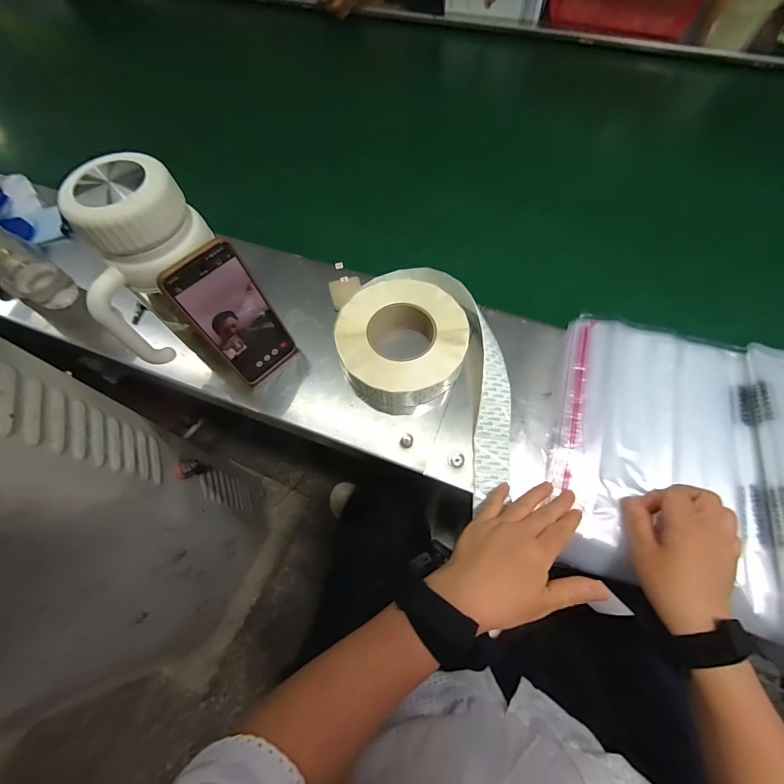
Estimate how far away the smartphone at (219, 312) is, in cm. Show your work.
Edges: (186, 257), (265, 378)
Physical span across the line of sight: about 15.4 cm
Apparent span = sqrt((265 - 186)^2 + (378 - 257)^2) = 145 px
Focal length: about 360 px
Distance from the camera = focal length * physical span / apparent span = 360 * 15.4 / 145 = 38.2 cm
